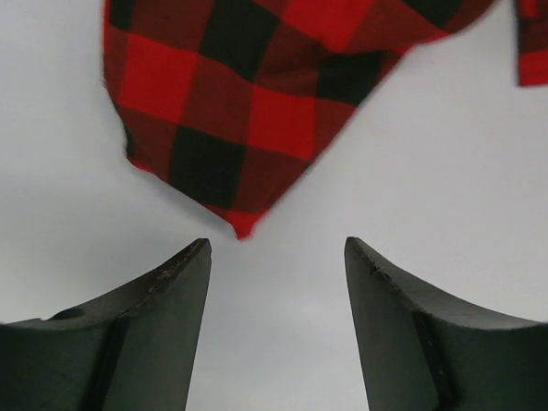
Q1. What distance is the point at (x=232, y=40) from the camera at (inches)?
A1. 8.5

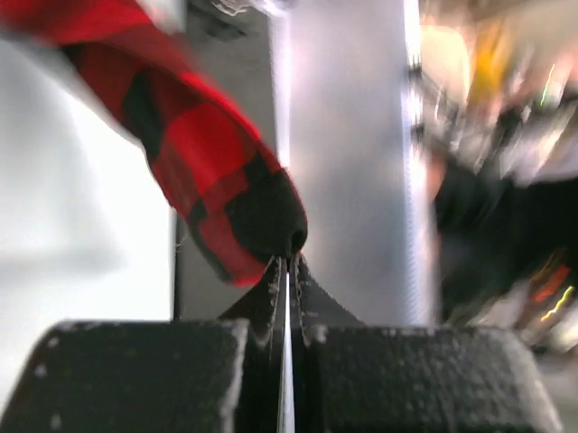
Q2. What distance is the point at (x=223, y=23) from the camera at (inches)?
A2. 12.2

